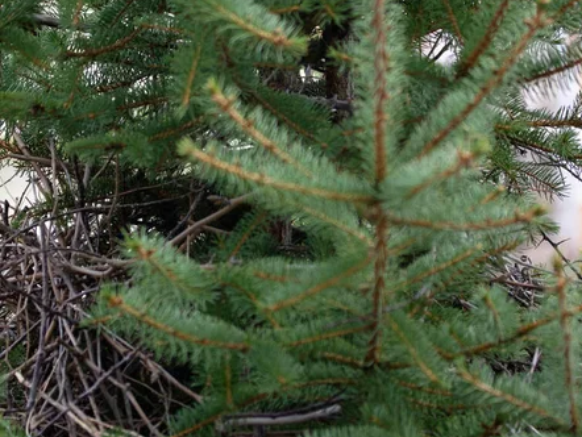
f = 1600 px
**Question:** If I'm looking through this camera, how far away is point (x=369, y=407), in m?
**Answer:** 1.25

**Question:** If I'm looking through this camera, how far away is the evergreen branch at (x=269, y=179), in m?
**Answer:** 1.17

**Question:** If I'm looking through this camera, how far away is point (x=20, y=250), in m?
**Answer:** 1.56

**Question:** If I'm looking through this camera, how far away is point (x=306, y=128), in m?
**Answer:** 1.39

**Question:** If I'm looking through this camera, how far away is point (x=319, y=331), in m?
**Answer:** 1.24

